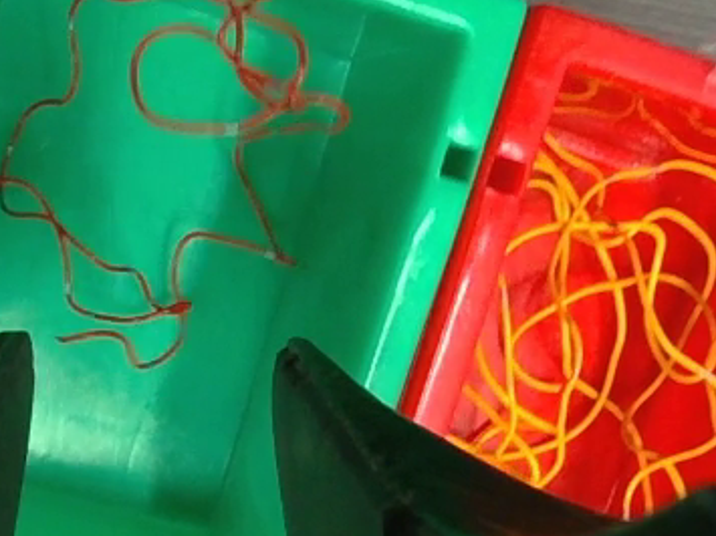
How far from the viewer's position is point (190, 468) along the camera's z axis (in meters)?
0.254

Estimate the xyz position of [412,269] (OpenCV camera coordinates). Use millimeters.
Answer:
(10, 0, 184)

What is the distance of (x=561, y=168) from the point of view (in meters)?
0.261

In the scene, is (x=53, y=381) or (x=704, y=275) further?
(x=704, y=275)

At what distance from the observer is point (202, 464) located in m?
0.255

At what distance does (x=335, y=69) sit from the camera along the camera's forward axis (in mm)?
246

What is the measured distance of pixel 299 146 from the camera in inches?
9.78

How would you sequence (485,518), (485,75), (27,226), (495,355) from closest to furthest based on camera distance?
(485,518) → (485,75) → (27,226) → (495,355)

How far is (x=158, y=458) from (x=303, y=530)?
0.473 ft

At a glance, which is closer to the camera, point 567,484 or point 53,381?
point 53,381

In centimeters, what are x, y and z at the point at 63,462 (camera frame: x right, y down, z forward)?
(-8.5, 5.7, 24.4)

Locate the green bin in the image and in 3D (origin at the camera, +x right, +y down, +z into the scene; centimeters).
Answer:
[247,456], at (-3.1, 5.2, 24.2)

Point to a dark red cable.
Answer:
(190, 127)

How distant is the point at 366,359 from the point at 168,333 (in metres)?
0.082

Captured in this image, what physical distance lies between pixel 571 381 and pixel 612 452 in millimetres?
25

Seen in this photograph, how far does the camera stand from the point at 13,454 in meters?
0.122

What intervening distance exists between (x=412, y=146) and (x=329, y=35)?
1.73 inches

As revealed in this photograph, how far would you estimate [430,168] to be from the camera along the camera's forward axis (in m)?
0.181

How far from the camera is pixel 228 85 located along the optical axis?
240 mm
